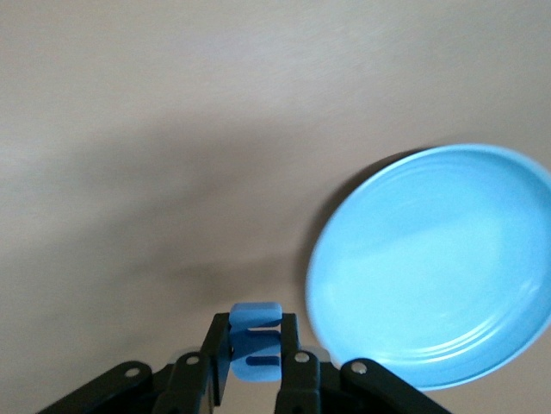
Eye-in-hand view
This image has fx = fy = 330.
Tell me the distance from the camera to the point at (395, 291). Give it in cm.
26.0
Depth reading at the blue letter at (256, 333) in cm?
14.6
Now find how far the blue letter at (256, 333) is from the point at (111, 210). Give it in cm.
14.8
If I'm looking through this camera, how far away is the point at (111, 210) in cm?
23.3
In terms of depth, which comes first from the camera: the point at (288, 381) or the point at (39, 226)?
point at (288, 381)
